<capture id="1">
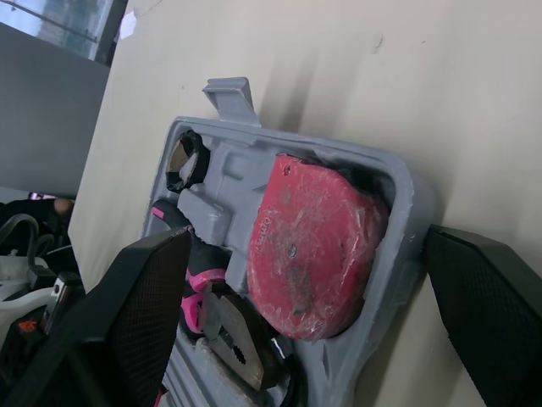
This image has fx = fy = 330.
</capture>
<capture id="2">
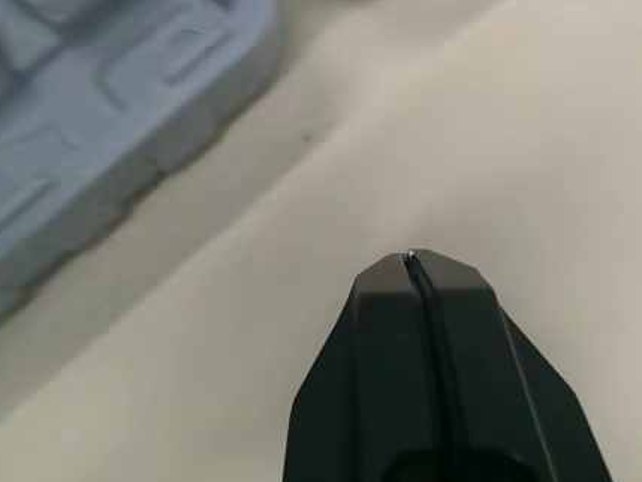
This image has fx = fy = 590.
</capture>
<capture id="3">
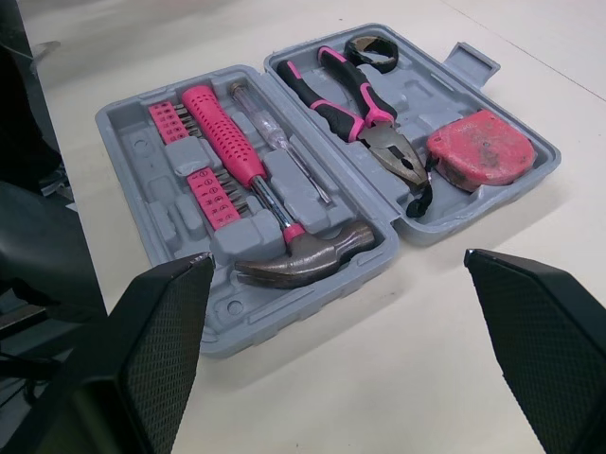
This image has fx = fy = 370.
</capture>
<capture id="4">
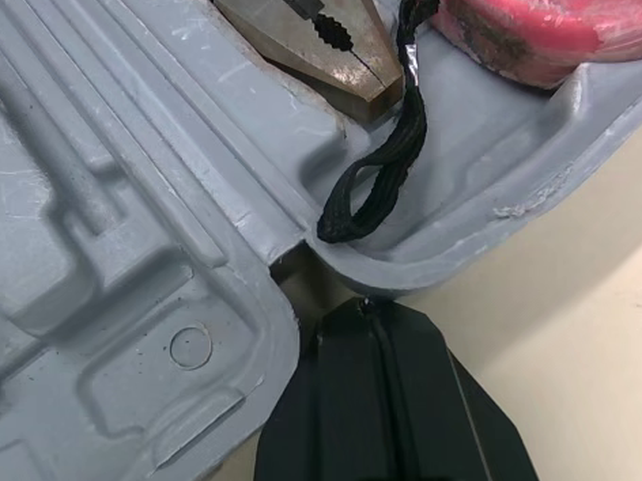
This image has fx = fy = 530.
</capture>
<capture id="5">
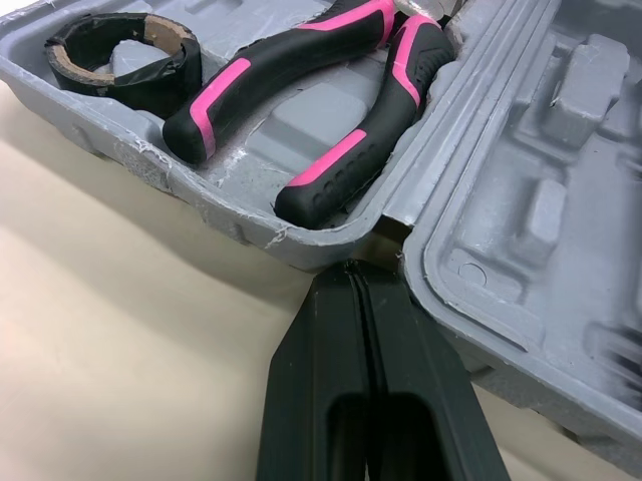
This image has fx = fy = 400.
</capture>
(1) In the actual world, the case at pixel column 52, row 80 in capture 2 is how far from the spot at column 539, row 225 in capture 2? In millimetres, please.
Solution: The distance from the case at pixel column 52, row 80 in capture 2 to the spot at column 539, row 225 in capture 2 is 105 millimeters.
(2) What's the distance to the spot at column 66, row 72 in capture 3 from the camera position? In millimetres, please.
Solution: Relative to the camera, the spot at column 66, row 72 in capture 3 sits at a depth of 322 millimeters.
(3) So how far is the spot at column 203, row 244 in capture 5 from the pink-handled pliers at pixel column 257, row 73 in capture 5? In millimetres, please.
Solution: A straight line from the spot at column 203, row 244 in capture 5 to the pink-handled pliers at pixel column 257, row 73 in capture 5 would be 50 millimeters long.
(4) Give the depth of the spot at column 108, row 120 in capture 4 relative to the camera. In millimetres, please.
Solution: The range from the camera to the spot at column 108, row 120 in capture 4 is 102 millimeters.
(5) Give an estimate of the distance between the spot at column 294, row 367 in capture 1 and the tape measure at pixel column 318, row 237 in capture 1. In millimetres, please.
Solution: The distance of the spot at column 294, row 367 in capture 1 from the tape measure at pixel column 318, row 237 in capture 1 is about 54 millimeters.
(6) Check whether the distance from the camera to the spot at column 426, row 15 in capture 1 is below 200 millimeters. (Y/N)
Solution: Y
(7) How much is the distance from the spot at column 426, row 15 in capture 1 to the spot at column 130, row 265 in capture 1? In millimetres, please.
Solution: The 3D distance between the spot at column 426, row 15 in capture 1 and the spot at column 130, row 265 in capture 1 comes to 119 millimeters.
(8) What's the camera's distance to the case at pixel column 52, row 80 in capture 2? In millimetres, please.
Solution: The z-distance from the camera to the case at pixel column 52, row 80 in capture 2 is 126 millimeters.
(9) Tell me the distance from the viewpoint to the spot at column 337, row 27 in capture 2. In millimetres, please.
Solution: From the lens, the spot at column 337, row 27 in capture 2 is about 125 millimeters away.
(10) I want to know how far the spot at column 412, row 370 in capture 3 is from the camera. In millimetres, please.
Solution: From where the picture was taken, the spot at column 412, row 370 in capture 3 is about 175 millimeters away.
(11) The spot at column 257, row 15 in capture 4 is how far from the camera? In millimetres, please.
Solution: The spot at column 257, row 15 in capture 4 lies at roughly 111 millimeters from the camera.
